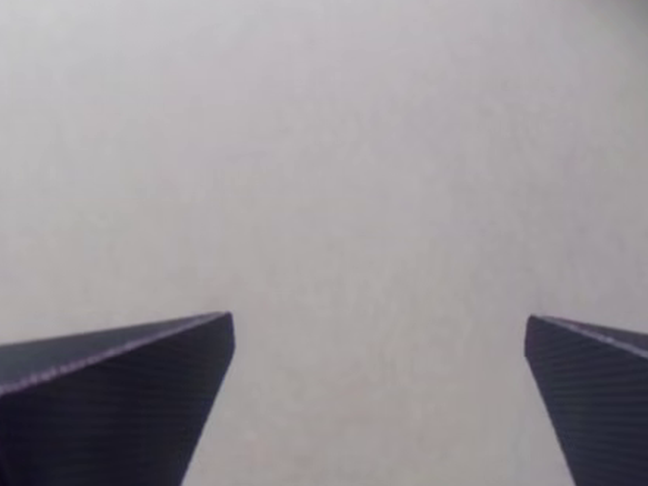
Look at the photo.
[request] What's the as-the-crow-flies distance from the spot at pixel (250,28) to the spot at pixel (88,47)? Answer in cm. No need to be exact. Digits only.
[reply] 10
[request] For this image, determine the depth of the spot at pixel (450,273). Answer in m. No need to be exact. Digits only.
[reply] 0.33
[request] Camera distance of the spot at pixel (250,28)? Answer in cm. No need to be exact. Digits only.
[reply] 28
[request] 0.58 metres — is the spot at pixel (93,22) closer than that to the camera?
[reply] yes
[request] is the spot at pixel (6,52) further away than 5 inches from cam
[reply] yes
